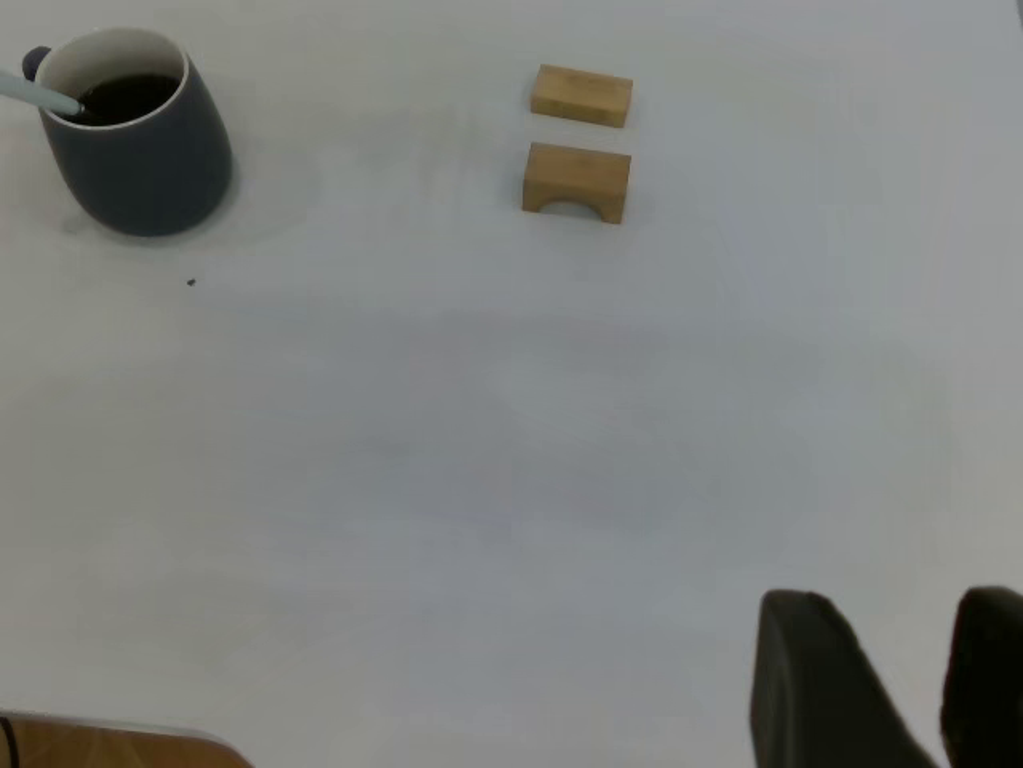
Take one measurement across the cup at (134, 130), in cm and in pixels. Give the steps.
True size ≈ 8.8 cm
Edge pixels: (56, 158), (213, 103)
Size in pixels = √((213 − 56)² + (158 − 103)²) = 166 px
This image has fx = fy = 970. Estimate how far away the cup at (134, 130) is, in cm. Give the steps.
Distance from the camera = focal length × true size ÷ size in pixels = 970 × 8.8 ÷ 166 = 51.4 cm
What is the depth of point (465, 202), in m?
0.586
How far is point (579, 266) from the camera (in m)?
0.566
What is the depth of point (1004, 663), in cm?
11.5
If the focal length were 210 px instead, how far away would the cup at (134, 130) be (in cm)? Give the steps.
Distance from the camera = focal length × true size ÷ size in pixels = 210 × 8.8 ÷ 166 = 11.1 cm
